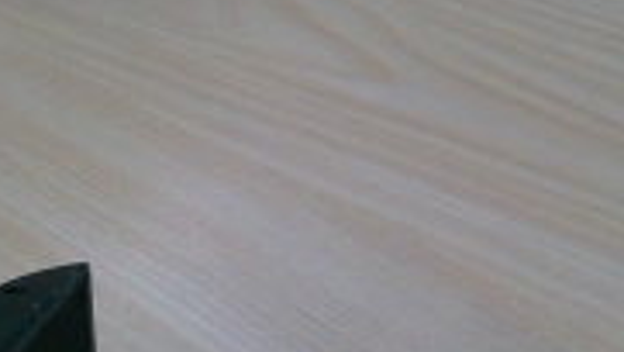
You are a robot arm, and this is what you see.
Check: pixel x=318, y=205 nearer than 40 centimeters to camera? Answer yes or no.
yes
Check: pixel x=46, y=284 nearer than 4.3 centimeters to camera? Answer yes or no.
no
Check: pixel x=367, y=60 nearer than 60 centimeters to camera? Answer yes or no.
yes
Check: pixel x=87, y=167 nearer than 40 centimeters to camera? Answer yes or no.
yes
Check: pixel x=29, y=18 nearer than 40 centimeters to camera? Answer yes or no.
yes
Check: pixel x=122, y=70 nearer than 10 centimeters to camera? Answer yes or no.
no
